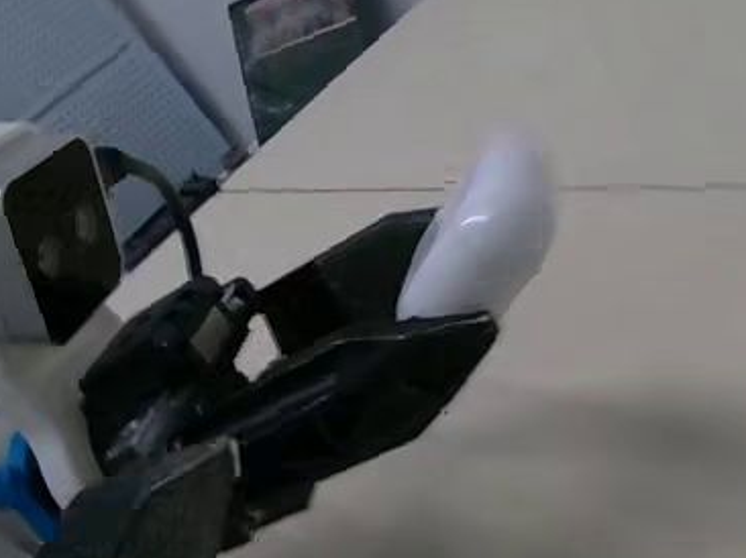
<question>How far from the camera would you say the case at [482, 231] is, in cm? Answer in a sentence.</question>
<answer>It's 16.3 cm away.</answer>
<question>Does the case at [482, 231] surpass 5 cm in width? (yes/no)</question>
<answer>No.</answer>
